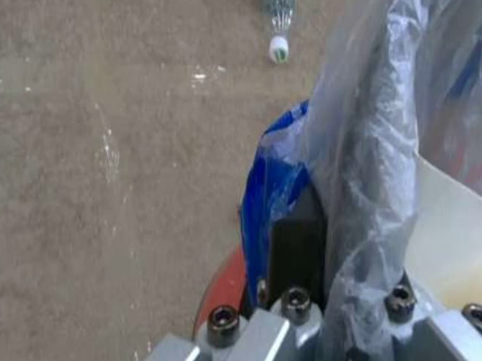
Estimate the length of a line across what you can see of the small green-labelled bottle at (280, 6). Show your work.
Physical span ~ 5.4 cm
Opposite edges: (263, 6), (294, 6)
Span in the image = 294 - 263 = 31 px
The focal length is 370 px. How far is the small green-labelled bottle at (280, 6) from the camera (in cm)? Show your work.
Depth = focal length * physical span / span in the image = 370 * 5.4 / 31 = 64.5 cm
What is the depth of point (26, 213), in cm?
41.7
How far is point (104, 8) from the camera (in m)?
0.55
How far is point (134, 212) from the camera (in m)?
0.47
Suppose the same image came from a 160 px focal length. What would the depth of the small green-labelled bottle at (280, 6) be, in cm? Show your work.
Depth = focal length * physical span / span in the image = 160 * 5.4 / 31 = 27.9 cm
